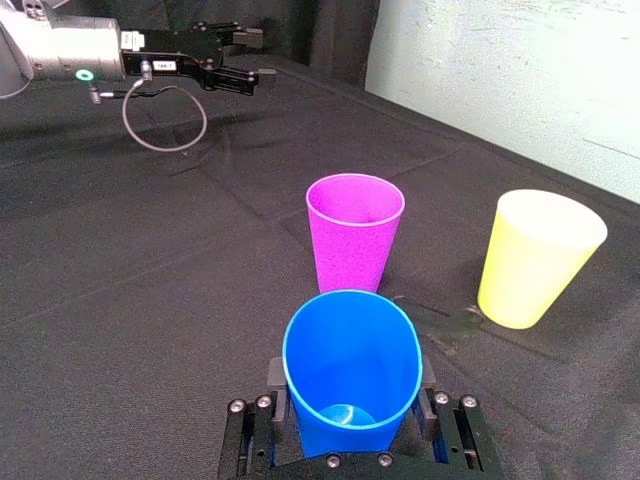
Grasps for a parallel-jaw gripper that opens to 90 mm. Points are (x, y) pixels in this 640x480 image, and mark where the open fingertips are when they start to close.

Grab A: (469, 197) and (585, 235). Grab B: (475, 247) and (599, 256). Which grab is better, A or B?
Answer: B

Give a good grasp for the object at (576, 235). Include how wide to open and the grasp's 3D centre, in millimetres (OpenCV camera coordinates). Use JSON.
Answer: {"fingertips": [[472, 226], [606, 275]], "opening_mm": 85, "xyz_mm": [139, 2, 258]}

